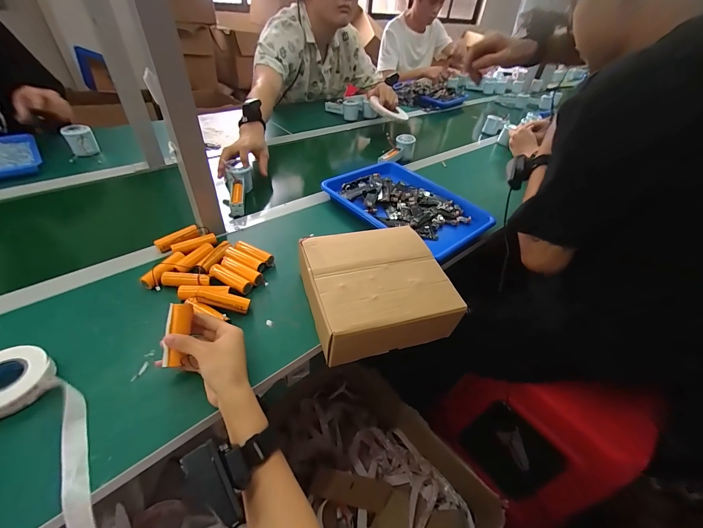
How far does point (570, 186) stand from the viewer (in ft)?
1.422

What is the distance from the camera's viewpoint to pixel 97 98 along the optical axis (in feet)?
6.242

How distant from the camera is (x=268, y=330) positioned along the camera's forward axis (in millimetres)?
428

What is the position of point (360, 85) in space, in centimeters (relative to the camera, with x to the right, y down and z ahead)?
(3.8, -75.8, 127.6)

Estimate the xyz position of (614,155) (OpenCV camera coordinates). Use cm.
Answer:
(35.1, -14.5, 39.9)

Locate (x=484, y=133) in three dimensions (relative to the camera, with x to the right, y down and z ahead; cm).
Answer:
(51.8, -50.6, 116.2)

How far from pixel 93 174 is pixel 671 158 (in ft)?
3.425

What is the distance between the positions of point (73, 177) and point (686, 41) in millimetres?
1044

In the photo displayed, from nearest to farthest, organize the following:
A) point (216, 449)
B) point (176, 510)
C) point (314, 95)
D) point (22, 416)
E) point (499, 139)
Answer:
1. point (216, 449)
2. point (22, 416)
3. point (176, 510)
4. point (499, 139)
5. point (314, 95)

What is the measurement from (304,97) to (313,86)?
54 mm

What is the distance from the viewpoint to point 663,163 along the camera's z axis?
15.24 inches

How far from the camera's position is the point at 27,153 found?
713 mm

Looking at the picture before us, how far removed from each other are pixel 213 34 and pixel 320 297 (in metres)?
2.644

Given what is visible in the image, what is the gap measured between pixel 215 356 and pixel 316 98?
1.215m

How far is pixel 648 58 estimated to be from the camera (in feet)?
1.141

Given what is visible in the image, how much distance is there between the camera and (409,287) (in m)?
0.413

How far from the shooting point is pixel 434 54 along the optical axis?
1745 mm

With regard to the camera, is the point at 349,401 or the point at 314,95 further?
the point at 314,95

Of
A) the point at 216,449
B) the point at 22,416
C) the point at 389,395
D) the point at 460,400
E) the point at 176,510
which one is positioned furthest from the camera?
the point at 389,395

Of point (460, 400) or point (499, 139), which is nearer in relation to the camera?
point (460, 400)

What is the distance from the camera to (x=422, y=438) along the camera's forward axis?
0.748 metres

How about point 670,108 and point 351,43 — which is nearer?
point 670,108

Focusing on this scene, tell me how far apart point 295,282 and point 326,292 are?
5.44 inches
